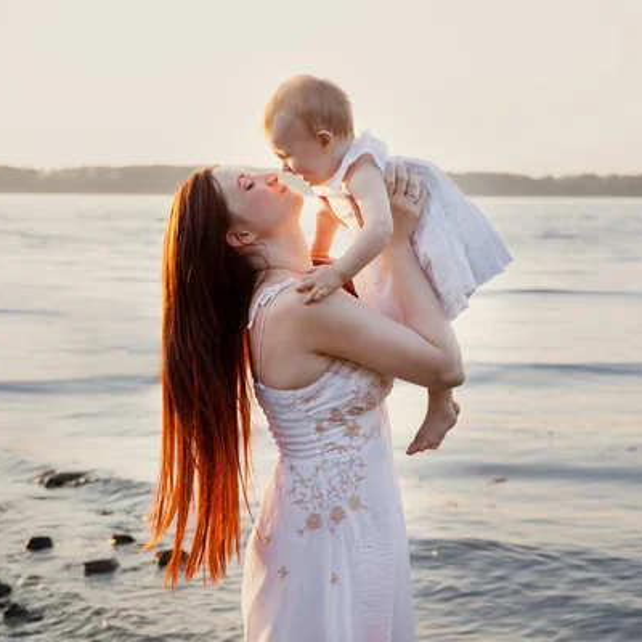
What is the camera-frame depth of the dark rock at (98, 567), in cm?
712.5
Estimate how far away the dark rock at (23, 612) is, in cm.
640.2
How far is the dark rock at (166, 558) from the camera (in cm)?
725.8
